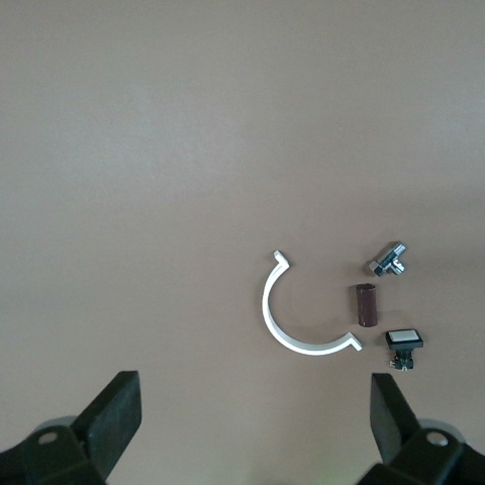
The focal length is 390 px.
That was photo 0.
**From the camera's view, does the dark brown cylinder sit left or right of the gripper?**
Right

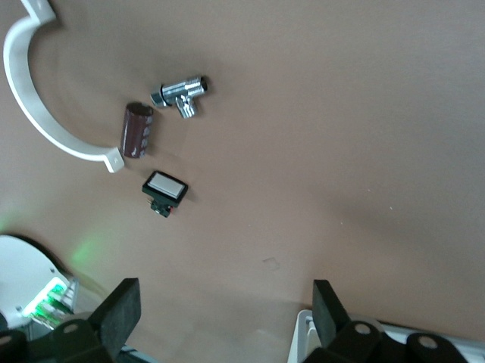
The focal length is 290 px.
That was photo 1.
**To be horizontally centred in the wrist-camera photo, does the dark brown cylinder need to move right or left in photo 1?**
Right

